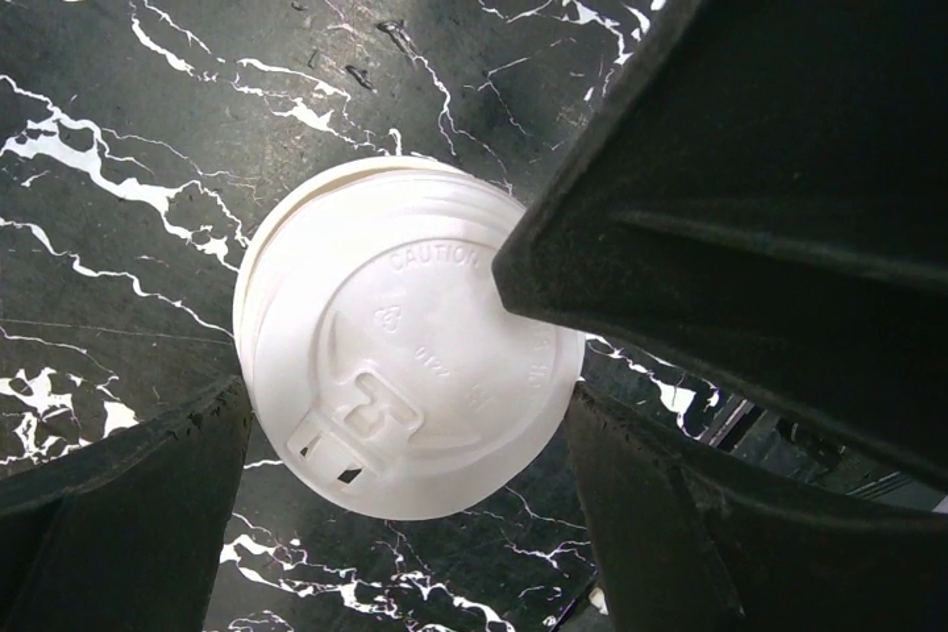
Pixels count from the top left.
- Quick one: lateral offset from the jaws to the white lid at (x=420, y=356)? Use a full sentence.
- The sideways correction needed to align the end effector with the white lid at (x=420, y=356) is 0.4 centimeters to the right.
